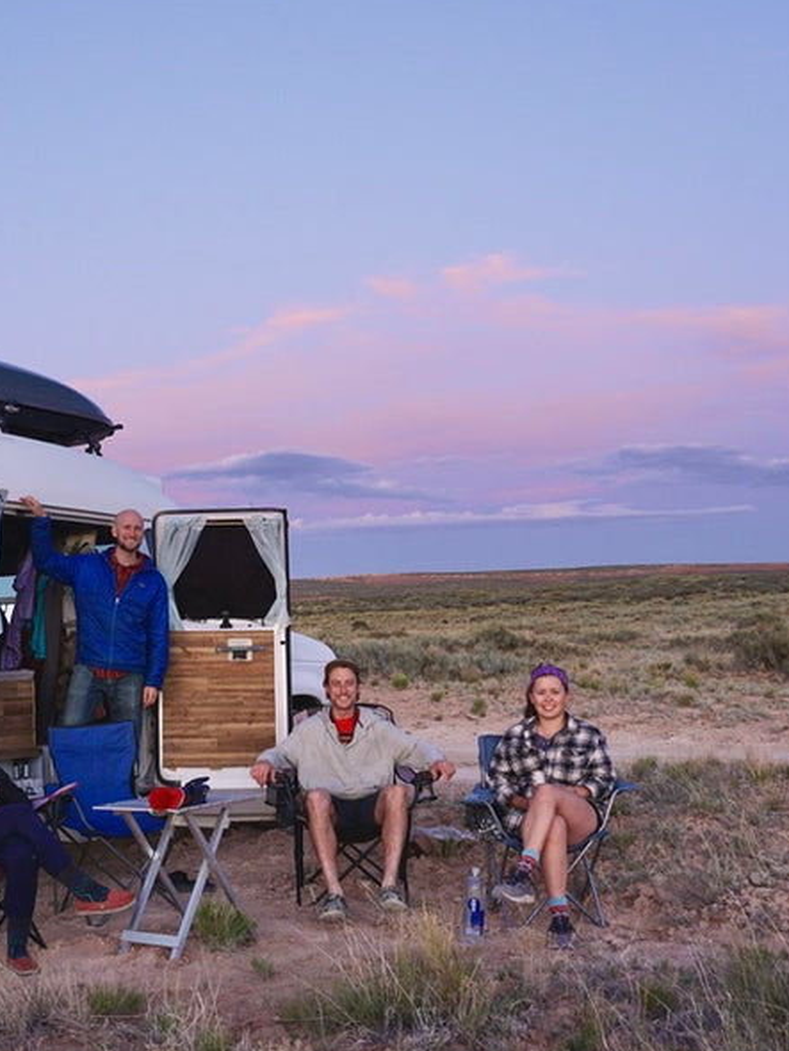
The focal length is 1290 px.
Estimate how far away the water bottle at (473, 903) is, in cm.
561.3
